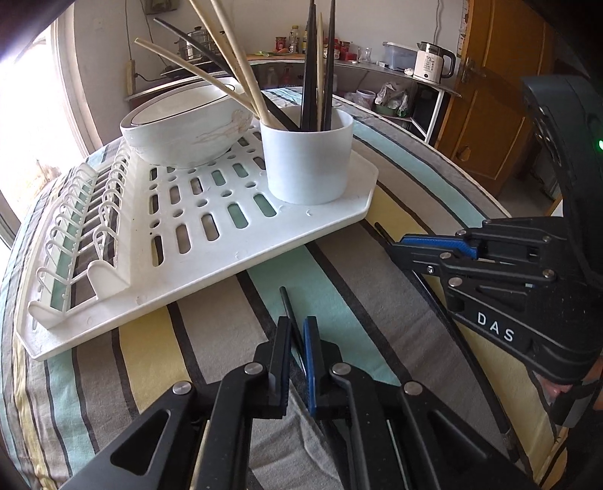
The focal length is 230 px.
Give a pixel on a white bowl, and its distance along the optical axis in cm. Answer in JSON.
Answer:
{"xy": [184, 124], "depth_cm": 15.0}

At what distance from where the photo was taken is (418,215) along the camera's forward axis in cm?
19.3

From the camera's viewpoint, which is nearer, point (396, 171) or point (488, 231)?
point (488, 231)

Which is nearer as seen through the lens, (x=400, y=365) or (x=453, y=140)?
(x=400, y=365)

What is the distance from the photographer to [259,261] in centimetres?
14.4

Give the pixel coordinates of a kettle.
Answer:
(431, 64)

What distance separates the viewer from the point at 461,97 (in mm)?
813

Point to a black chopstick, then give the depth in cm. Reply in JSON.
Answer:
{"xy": [287, 305], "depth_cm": 13.9}

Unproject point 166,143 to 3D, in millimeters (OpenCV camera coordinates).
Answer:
(-117, -106, 161)

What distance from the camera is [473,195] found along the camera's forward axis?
224 mm

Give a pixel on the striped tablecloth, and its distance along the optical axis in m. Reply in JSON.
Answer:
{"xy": [339, 294], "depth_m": 0.145}

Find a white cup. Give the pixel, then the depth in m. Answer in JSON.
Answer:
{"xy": [307, 160], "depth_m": 0.142}

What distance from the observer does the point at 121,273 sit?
0.126m

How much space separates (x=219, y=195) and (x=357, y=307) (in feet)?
0.477

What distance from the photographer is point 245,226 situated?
0.542ft

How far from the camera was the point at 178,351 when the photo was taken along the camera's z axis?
0.120m

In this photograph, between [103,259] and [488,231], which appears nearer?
[488,231]

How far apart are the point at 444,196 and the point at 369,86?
149.5 cm

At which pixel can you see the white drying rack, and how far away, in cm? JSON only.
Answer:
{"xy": [211, 241], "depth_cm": 15.7}

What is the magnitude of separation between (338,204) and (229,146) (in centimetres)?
13.4

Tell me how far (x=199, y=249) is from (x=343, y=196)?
0.118m

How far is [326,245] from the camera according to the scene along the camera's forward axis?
167 mm

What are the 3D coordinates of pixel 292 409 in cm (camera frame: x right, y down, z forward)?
(-0.3, 7.6, 10.5)
